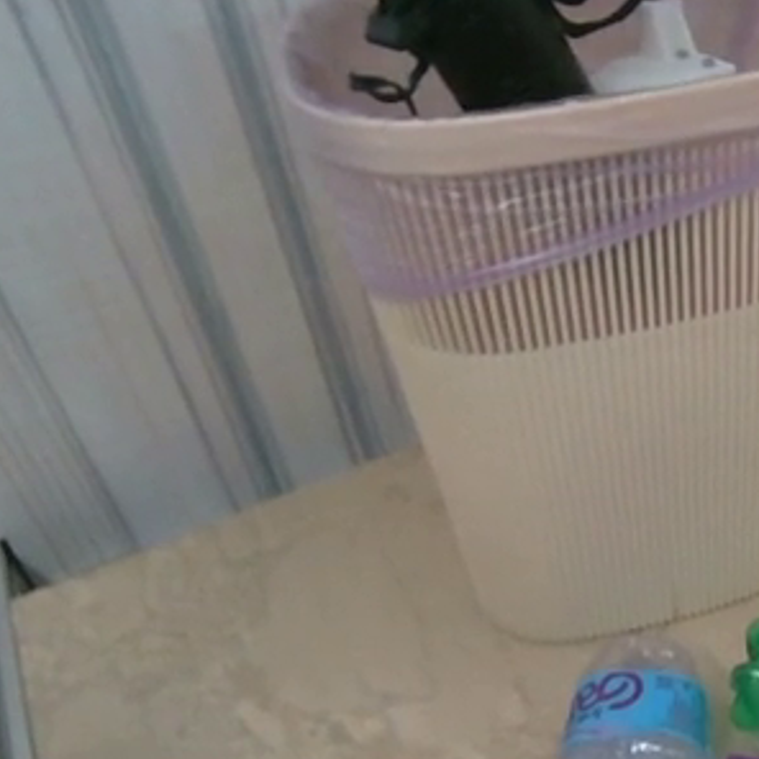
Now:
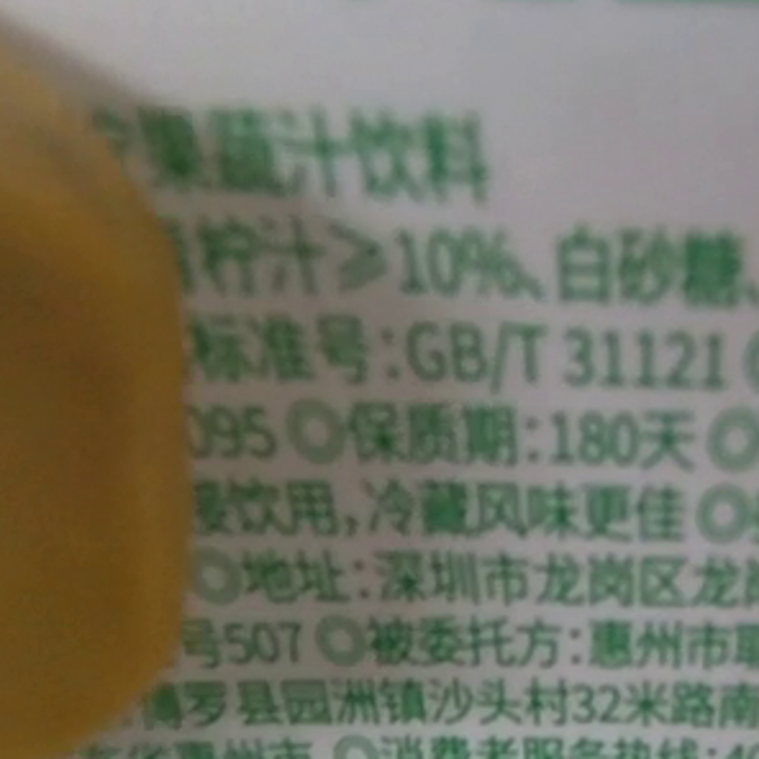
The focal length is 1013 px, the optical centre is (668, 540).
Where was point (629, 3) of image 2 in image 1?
out of view
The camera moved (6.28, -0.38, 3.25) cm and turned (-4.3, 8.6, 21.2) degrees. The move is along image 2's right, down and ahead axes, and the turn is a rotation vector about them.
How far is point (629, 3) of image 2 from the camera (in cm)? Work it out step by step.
In image 1: out of view, so can't triangulate
Estimated depth ≈ 2.9 cm
